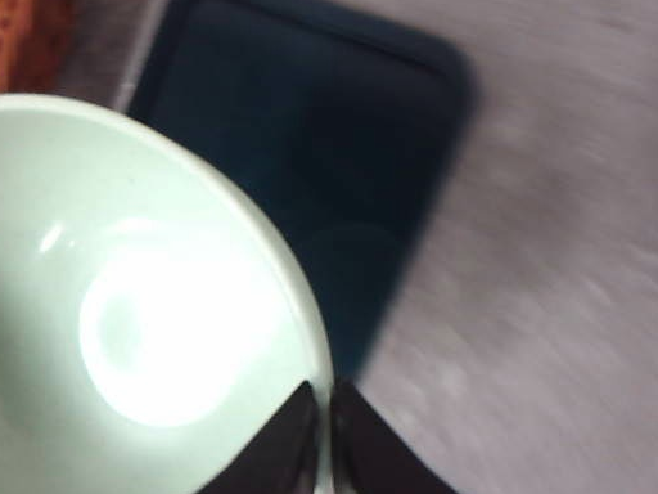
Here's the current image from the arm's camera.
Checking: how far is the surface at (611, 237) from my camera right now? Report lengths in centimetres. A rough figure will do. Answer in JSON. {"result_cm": 25}
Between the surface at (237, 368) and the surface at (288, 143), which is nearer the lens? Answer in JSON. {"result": "surface at (237, 368)"}
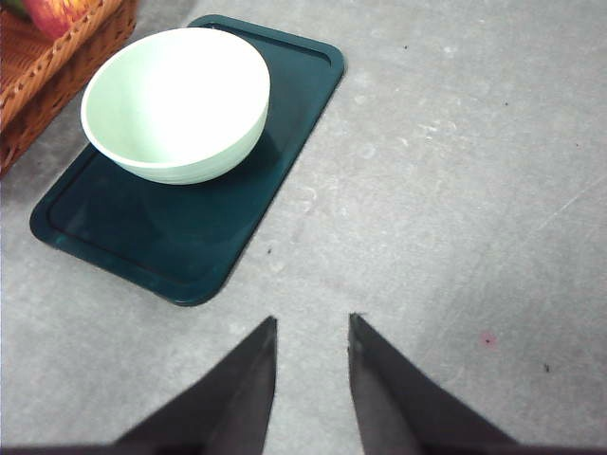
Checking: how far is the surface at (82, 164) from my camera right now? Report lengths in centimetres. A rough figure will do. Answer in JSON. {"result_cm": 35}
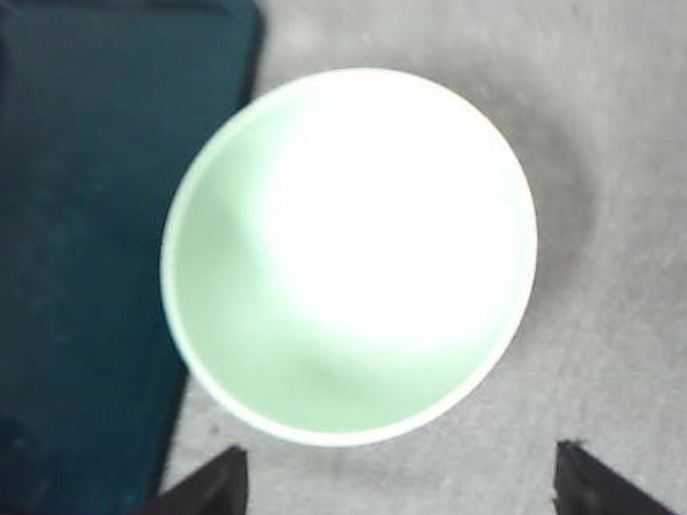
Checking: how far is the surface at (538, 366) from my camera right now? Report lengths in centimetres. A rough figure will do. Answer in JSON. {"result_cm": 28}
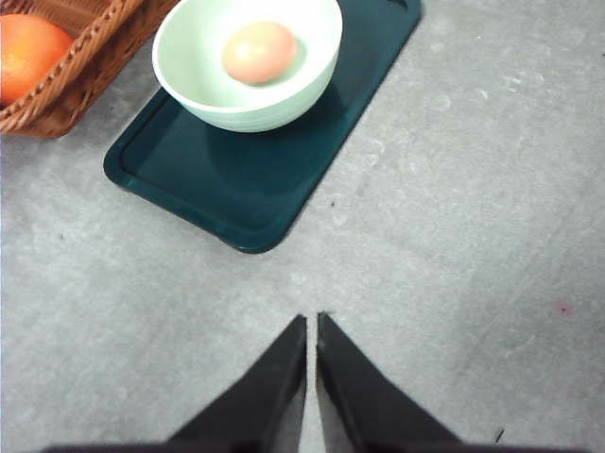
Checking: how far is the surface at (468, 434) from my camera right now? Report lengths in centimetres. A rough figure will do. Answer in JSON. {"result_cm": 24}
